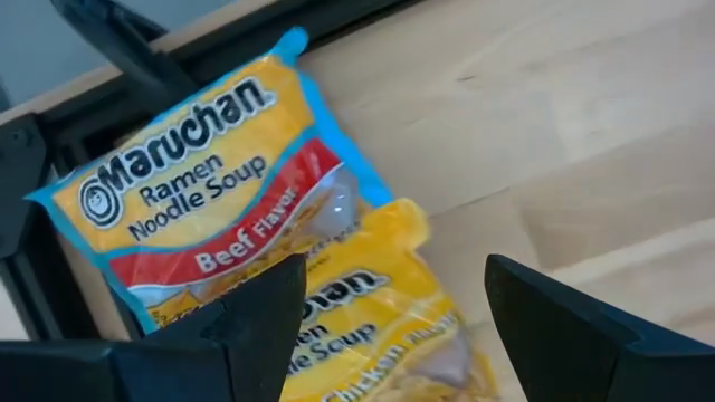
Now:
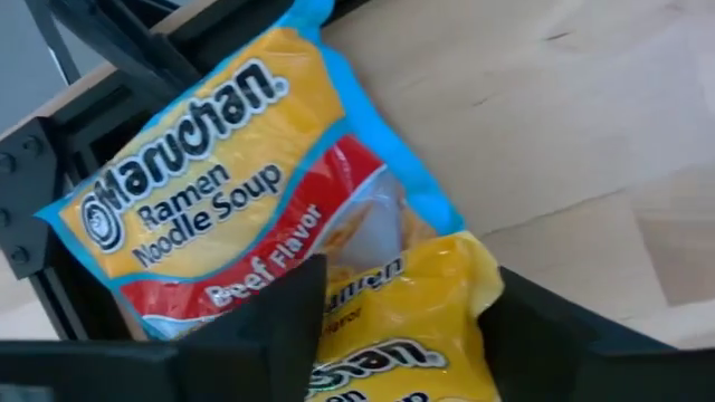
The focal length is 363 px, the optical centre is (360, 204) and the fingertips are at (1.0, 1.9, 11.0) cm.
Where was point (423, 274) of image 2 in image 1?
[374, 228]
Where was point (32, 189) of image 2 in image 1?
[18, 176]
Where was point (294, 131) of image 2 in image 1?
[278, 131]
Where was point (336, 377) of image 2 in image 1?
[309, 308]
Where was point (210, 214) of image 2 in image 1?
[204, 194]
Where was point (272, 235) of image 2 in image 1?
[255, 211]
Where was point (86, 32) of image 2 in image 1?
[99, 42]
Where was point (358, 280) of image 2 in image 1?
[325, 239]
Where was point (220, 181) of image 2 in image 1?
[215, 168]
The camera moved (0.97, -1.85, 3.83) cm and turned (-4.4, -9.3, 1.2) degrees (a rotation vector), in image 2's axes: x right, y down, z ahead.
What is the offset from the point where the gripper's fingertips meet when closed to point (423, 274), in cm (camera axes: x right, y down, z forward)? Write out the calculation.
In image 1: (374, 228)
Lens distortion: small
Without the rotation = (374, 228) rotated by (4.4, 9.3, -1.2) degrees = (434, 199)
Disparity in y = 199 - 274 = -75 px
Pixels from centre = 199 - 204 = -5 px
Depth = (focal length * move down - pixels from centre * move ahead) / disparity = (363 * (-1.85) - (-5) * 3.83) / (-75) = (-671.55 - (-19.15)) / (-75) = -652.4 / (-75) = 8.7 cm
Right of the camera = (x - centre x) * depth / focal length = (423 - 360) * 8.7 / 363 = 1.5 cm
Down from the camera = (y - centre y) * depth / focal length = (274 - 204) * 8.7 / 363 = 1.7 cm
From the fingertips = (right, down, depth) - fingertips = (1.5, 1.7, 8.7) - (1.0, 1.9, 11.0) = (0.5, -0.2, -2.3) cm
Between the fingers? yes
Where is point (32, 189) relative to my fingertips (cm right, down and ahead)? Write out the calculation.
In image 1: (18, 176)
Lens distortion: small
Without the rotation = (18, 176) rotated by (4.4, 9.3, -1.2) degrees = (113, 159)
Disparity in x = 113 - 32 = 81 px
Pixels from centre = 113 - 360 = -247 px
Depth = (focal length * move right - pixels from centre * move ahead) / disparity = (363 * 0.97 - (-247) * 3.83) / 81 = (352.11 - (-946.01)) / 81 = 1298.12 / 81 = 16.0 cm
Right of the camera ≈ -14.7 cm
Down from the camera ≈ -0.7 cm
From the fingertips = (right, down, depth) - fingertips = (-14.7, -0.7, 16.0) - (1.0, 1.9, 11.0) = (-15.7, -2.6, 5.0) cm
Between the fingers? no
